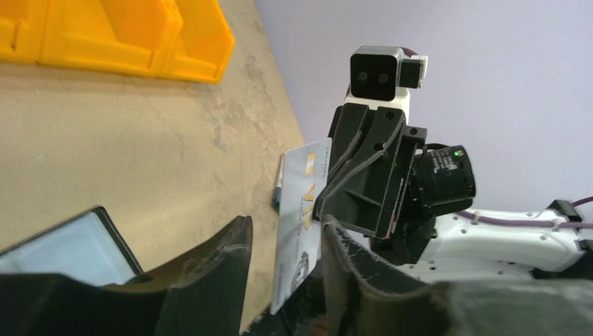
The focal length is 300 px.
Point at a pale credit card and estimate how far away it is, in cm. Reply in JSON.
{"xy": [305, 159], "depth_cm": 14.9}
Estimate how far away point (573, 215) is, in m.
0.369
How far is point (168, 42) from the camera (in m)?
0.323
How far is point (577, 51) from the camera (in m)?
0.557
